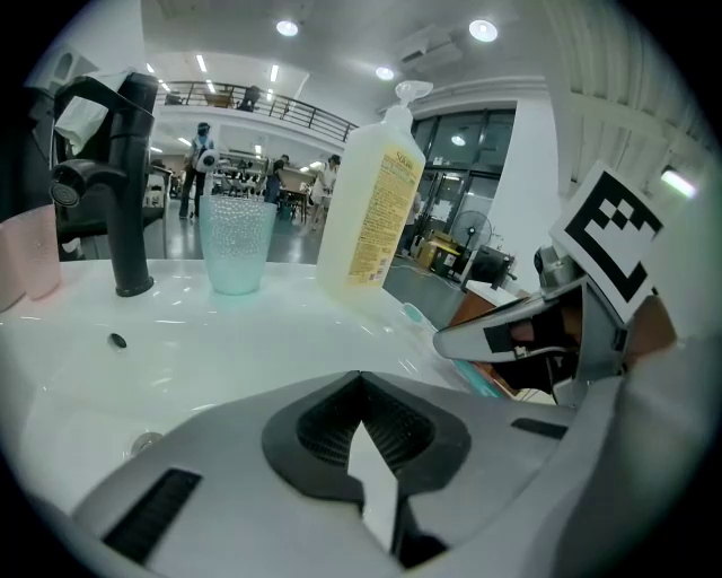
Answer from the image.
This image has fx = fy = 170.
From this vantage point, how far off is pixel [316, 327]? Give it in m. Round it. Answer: 0.17 m
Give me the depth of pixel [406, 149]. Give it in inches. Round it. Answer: 6 in
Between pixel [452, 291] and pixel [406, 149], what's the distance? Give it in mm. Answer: 2922 mm
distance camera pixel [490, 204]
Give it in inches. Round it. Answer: 118 in
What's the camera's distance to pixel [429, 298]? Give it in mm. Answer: 2059 mm
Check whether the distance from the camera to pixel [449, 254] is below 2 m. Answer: no
